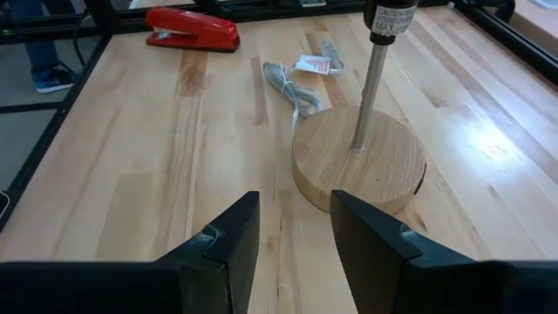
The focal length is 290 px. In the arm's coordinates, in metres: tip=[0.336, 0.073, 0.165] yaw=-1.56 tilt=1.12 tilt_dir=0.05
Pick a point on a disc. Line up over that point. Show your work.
Disc: pixel (378, 174)
Where the gripper would land: below the picture
Gap right in the picture ≈ 0.077 m
Gap up in the picture ≈ 0.118 m
Picture right, in the arm's axes = (cos(yaw), sin(yaw)) = (cos(-1.56), sin(-1.56)) = (0.011, -1.000)
Picture up, in the arm's axes = (-sin(yaw), cos(yaw)) = (1.000, 0.011)
Move = gap right * picture right + gap up * picture up = 0.077 * (0.011, -1.000) + 0.118 * (1.000, 0.011) = (0.119, -0.076) m
Target = tip + move = (0.336, 0.073) + (0.119, -0.076) = (0.455, -0.003) m
Length of the move = sqrt(0.119^2 + (-0.076)^2) = 0.141 m
Lined up before moving (within 0.02 m)? 0.141 >= 0.02, so no
